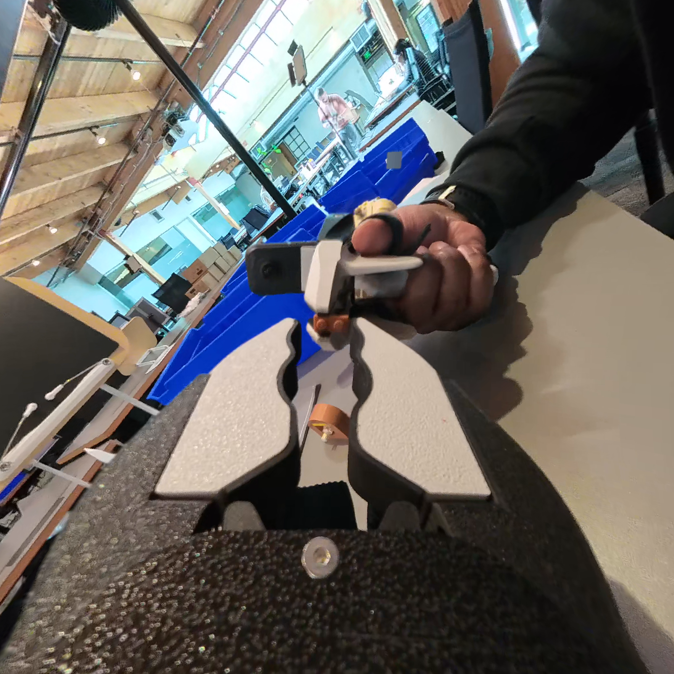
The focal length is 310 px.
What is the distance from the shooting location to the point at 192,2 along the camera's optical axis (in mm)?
4196

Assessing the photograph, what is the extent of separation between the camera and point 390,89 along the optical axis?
187.26 inches

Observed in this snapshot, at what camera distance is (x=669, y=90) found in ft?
0.721

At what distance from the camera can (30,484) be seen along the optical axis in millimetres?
2755

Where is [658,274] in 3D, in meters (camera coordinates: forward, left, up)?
(0.192, -0.190, 0.036)

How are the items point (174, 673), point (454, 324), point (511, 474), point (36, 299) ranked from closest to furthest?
point (174, 673) < point (511, 474) < point (454, 324) < point (36, 299)

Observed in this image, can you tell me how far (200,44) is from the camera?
457.9 cm

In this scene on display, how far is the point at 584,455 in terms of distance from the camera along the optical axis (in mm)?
150

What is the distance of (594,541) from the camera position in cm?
12.7

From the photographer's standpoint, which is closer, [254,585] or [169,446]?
[254,585]

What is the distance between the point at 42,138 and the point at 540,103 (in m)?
5.819

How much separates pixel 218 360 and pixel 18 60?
464.0cm

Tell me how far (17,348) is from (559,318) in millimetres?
703

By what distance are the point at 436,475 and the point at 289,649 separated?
0.040 metres

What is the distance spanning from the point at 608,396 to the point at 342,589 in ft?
0.593

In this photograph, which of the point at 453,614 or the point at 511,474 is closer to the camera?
the point at 453,614

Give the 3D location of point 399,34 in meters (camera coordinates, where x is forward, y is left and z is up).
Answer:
(4.393, -0.832, 4.086)

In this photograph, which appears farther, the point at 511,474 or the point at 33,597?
the point at 511,474

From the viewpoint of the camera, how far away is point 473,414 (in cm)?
8.1

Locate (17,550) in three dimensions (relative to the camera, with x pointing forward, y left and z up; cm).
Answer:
(115.5, 129.1, -86.7)

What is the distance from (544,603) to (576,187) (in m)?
0.367

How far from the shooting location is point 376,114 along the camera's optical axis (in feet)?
14.500

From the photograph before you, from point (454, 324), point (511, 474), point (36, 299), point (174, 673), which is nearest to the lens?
point (174, 673)
